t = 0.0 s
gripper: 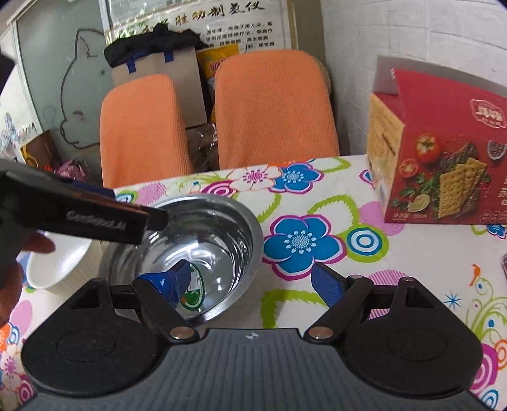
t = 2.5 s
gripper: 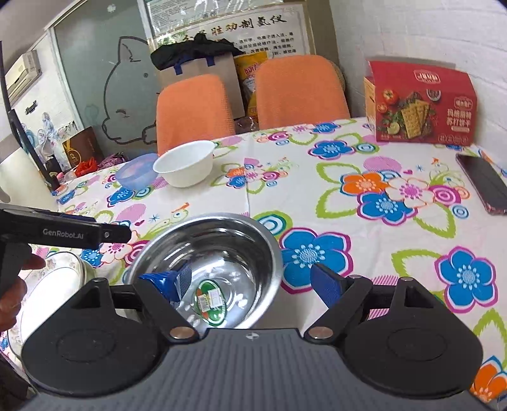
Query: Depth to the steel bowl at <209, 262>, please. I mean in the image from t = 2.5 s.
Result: 23.6cm, roughly.
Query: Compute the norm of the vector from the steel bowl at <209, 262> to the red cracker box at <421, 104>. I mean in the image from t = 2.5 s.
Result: Somewhere around 42.8cm.
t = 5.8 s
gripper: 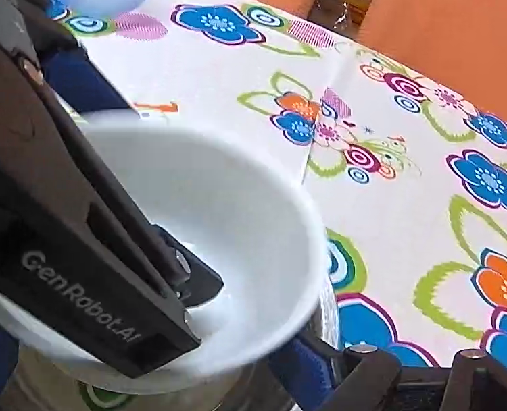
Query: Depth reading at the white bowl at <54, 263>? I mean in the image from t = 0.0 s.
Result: About 22.6cm from the camera.
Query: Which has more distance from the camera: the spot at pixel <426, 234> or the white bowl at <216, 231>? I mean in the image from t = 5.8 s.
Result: The more distant is the spot at pixel <426, 234>.
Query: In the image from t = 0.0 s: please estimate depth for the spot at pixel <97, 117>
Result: It's about 115.7cm away.
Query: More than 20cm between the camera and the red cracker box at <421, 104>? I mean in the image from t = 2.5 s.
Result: yes
